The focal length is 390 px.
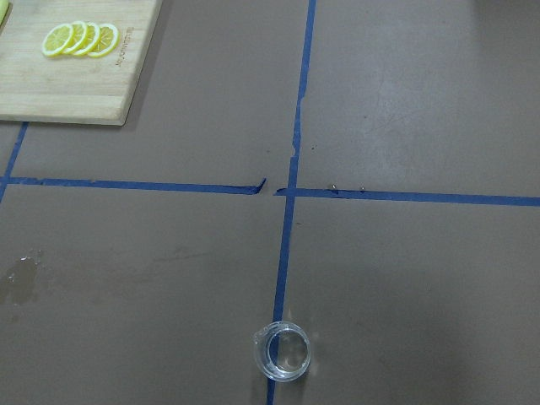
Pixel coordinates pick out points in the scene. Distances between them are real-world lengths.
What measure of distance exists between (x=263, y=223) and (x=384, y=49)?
27.4 cm

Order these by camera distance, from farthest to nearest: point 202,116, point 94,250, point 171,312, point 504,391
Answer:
1. point 202,116
2. point 94,250
3. point 171,312
4. point 504,391

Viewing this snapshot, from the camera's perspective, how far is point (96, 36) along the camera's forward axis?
560 mm

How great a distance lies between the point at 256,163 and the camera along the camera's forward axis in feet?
1.560

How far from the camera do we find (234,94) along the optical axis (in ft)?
1.695

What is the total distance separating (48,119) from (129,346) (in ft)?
1.100

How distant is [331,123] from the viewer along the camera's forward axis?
18.79 inches

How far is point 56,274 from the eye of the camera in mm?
468

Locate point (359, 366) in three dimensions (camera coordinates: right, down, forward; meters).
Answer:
(0.085, 0.161, 0.379)

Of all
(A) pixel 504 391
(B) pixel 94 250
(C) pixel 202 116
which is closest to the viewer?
(A) pixel 504 391

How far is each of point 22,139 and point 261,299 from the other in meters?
0.414

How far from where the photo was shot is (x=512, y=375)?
355 millimetres

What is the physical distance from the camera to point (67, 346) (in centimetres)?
43.4

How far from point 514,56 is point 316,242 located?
1.077 feet

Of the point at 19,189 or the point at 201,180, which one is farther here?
the point at 19,189

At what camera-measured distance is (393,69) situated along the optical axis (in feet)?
1.603

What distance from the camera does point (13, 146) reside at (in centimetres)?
54.9

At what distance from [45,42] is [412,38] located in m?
0.525

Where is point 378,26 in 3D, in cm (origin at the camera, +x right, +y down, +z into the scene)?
(14.2, -23.1, 51.5)

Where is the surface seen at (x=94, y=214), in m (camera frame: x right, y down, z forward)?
(-0.222, 0.017, 0.489)

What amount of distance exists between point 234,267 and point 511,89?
1.252 feet

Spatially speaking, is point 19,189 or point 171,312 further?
point 19,189

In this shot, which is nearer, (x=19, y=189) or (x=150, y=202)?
(x=150, y=202)
